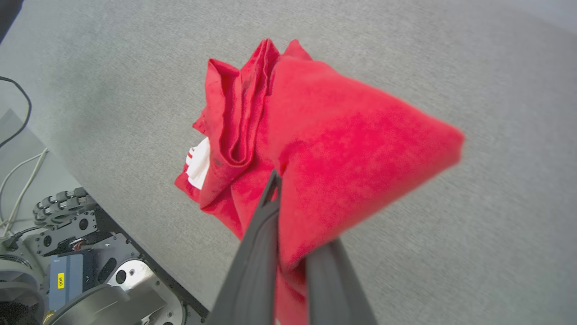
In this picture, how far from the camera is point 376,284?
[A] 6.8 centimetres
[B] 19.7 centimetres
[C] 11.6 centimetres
B
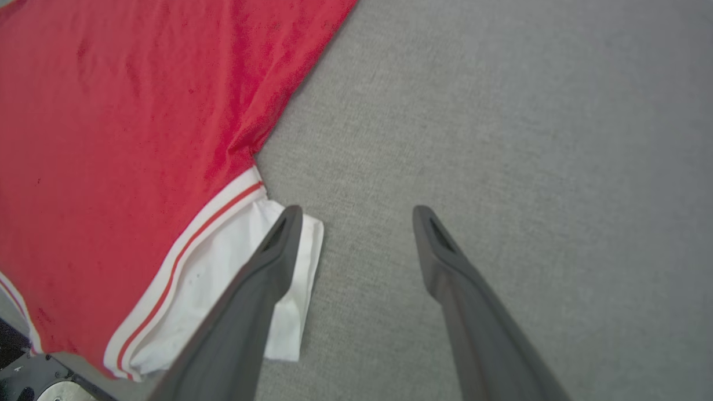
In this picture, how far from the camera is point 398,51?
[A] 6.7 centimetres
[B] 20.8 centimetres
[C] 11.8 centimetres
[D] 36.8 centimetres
B
